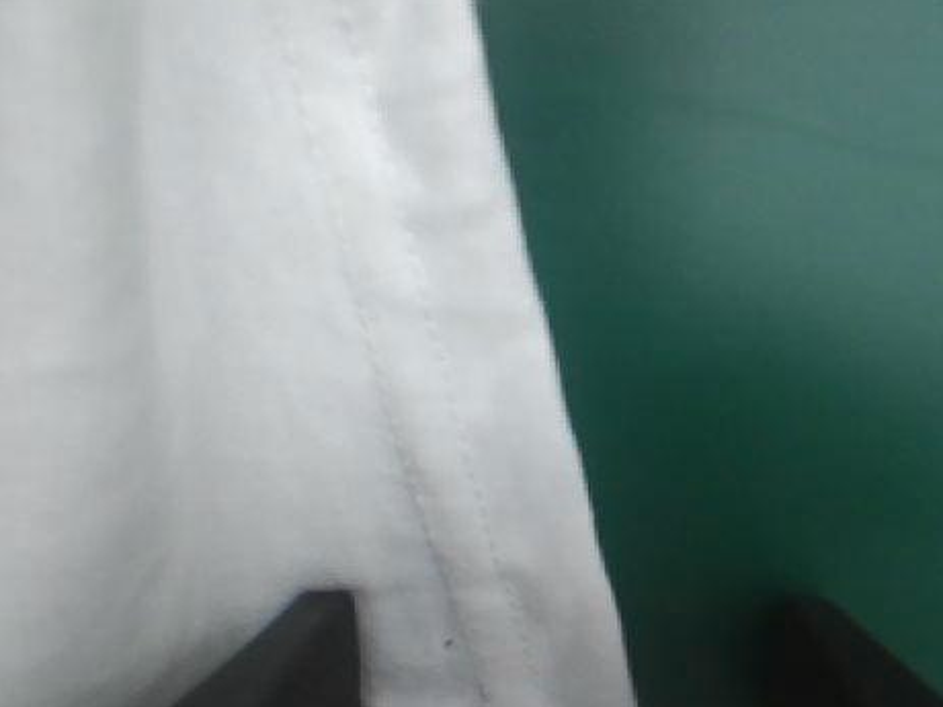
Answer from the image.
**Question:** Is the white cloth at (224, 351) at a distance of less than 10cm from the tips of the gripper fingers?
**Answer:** yes

